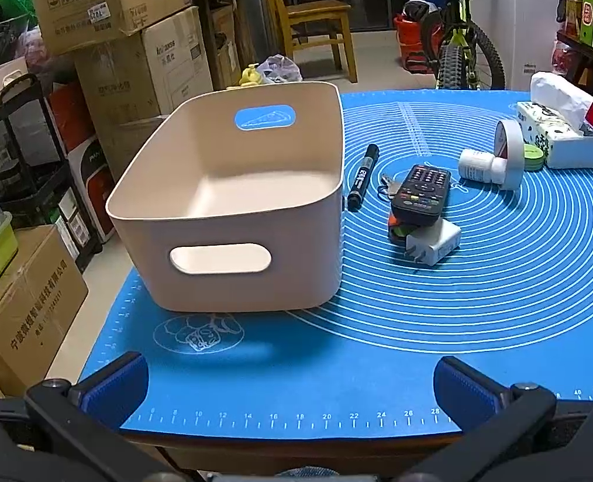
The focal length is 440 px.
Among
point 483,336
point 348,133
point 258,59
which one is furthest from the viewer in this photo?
point 258,59

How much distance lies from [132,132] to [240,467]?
1063mm

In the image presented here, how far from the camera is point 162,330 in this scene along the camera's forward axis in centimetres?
37.8

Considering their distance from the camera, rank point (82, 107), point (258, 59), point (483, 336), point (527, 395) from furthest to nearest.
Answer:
1. point (258, 59)
2. point (82, 107)
3. point (483, 336)
4. point (527, 395)

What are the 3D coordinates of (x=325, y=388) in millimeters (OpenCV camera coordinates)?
(22, 109, 312)

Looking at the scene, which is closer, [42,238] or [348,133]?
[348,133]

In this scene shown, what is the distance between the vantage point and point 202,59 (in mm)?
1311

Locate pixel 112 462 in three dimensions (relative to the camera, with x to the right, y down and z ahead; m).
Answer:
(-0.030, 0.036, 0.061)

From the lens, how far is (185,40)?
1183mm

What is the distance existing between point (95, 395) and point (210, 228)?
0.212 meters

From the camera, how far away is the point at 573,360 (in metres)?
0.289

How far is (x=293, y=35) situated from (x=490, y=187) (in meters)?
2.131

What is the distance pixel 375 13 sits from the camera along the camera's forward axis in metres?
3.022

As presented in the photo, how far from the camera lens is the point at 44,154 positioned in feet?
3.588

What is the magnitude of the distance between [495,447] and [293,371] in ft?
0.892

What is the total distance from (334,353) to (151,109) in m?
0.977

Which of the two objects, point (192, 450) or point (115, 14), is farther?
point (115, 14)

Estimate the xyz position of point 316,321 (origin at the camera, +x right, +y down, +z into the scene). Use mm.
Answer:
(17, 68, 368)

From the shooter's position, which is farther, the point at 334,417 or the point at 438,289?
the point at 438,289

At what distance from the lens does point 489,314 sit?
344mm

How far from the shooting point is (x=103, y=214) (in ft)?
4.228

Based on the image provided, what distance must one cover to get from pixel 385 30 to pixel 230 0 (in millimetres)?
1856

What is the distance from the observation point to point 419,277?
0.393m
